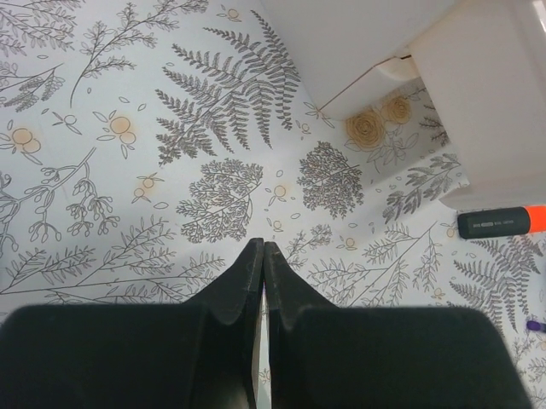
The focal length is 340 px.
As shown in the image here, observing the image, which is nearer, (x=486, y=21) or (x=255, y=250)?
(x=255, y=250)

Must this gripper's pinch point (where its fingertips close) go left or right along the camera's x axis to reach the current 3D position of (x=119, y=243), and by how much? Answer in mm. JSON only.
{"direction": "left", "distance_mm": 95}

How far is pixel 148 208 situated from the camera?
0.743ft

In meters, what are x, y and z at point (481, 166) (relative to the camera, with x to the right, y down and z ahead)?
(0.127, -0.024, 0.195)

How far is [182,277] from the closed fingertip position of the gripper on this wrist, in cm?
10.2

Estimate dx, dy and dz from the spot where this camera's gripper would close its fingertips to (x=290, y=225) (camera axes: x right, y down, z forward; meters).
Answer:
(0.020, -0.004, 0.108)

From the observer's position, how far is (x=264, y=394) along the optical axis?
0.239 metres

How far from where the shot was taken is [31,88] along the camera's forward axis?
0.211m

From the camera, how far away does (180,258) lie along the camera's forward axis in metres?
0.230

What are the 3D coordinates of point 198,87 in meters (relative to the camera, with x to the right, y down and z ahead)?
(-0.050, -0.088, 0.245)

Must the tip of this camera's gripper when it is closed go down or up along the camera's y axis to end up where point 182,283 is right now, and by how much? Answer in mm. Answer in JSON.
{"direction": "down", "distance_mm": 34}

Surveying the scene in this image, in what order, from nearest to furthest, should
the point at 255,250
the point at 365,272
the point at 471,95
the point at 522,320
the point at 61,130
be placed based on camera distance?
the point at 255,250 → the point at 471,95 → the point at 61,130 → the point at 365,272 → the point at 522,320

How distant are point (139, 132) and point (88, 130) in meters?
0.032

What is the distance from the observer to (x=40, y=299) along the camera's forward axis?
20.2cm

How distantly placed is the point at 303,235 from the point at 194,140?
0.108 m

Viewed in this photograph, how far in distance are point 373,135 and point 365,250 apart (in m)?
0.100

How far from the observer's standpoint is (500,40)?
15.3 cm

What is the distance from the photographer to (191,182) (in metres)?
0.237

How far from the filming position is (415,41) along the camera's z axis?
17.8cm

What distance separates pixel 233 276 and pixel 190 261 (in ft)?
0.461

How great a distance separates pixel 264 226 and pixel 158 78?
0.428ft

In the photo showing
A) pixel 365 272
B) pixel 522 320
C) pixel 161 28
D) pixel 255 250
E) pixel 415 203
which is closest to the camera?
pixel 255 250

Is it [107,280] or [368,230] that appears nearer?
[107,280]

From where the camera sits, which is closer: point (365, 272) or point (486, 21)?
point (486, 21)

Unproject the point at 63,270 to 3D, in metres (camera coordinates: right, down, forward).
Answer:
(-0.127, 0.039, 0.207)

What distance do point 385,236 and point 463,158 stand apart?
100 mm

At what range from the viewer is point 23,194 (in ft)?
0.670
